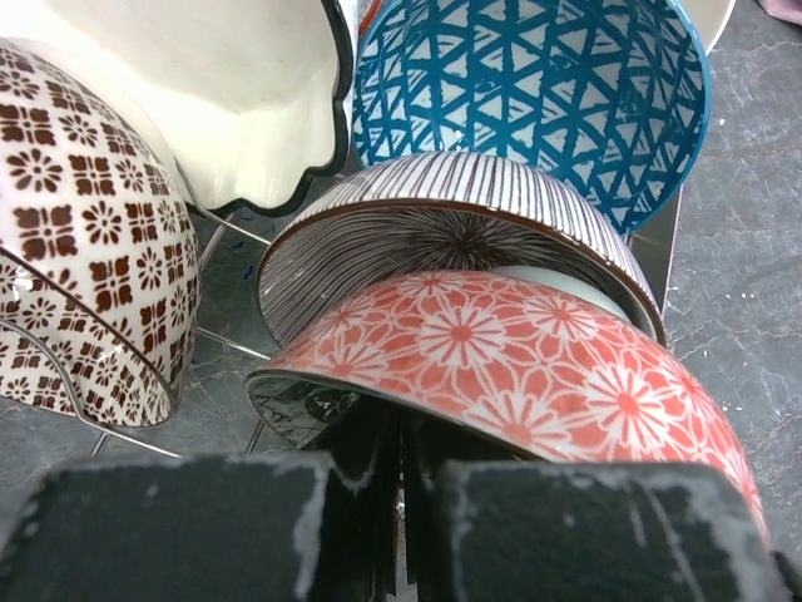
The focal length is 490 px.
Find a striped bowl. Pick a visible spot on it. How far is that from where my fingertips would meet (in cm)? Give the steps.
Where the fingertips would meet: at (400, 363), depth ≈ 14.9 cm
Striped bowl: at (464, 210), depth ≈ 10.1 cm
Forward = object depth − fingertip depth = 10.1 − 14.9 = -4.8 cm
Right of the fingertips ≈ 1.4 cm
Down from the fingertips ≈ -3.8 cm
Total distance = √(forward² + right² + down²) = √((-4.8)² + 1.4² + (-3.8)²) = 6.3 cm
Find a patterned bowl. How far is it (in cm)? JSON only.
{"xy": [508, 358], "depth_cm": 7.9}
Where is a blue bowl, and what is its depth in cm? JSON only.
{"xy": [585, 90], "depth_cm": 17.6}
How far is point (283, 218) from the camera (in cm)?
22.4
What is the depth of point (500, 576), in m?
0.032
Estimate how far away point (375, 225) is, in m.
0.130
